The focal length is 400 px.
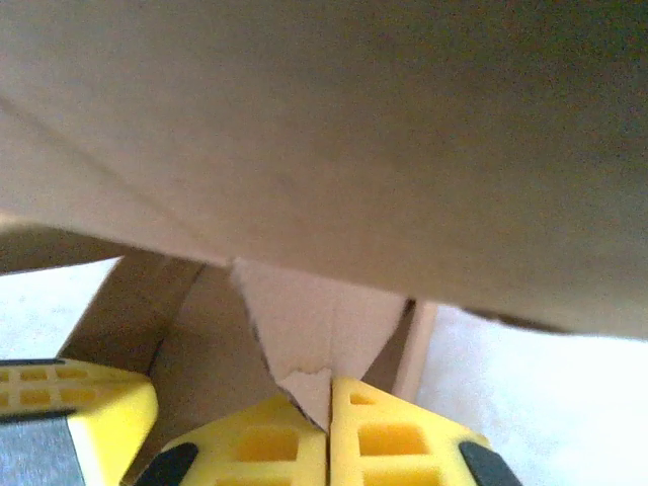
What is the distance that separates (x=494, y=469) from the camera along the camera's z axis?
56mm

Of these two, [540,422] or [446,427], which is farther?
[540,422]

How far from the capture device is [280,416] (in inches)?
2.83

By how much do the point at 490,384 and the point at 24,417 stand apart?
0.17 m

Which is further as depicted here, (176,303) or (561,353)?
(176,303)

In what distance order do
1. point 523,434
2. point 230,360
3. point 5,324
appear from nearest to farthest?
point 523,434
point 230,360
point 5,324

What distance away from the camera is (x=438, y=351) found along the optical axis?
18.8 cm

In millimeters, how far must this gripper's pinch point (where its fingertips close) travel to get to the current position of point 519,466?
111

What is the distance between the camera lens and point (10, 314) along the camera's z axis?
282 millimetres

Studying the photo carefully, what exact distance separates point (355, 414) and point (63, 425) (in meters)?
0.10

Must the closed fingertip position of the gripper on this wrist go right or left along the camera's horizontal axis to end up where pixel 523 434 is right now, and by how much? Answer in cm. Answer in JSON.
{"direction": "right", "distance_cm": 8.1}

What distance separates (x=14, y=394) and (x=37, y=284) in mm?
201

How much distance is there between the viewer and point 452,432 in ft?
0.22

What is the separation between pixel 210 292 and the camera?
0.781 ft

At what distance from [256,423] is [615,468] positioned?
152mm

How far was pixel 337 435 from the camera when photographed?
65 millimetres

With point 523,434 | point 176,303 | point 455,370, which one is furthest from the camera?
point 176,303

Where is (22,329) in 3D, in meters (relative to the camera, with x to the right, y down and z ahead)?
(-0.206, 0.056, 0.270)

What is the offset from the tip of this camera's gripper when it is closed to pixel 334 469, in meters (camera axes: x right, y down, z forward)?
(0.001, -0.003, -0.036)

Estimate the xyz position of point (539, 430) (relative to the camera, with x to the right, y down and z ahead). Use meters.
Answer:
(0.087, 0.074, 0.160)

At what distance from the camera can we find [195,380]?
0.694 feet

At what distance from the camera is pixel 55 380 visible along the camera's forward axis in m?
0.14

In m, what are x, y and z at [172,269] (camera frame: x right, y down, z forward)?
(-0.089, 0.013, 0.234)

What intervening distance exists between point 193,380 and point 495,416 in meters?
0.15

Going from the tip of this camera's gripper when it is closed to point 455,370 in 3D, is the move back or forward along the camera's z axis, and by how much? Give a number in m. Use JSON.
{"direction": "forward", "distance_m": 0.088}

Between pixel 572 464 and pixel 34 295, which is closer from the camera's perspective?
pixel 572 464

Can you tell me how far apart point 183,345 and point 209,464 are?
0.592ft
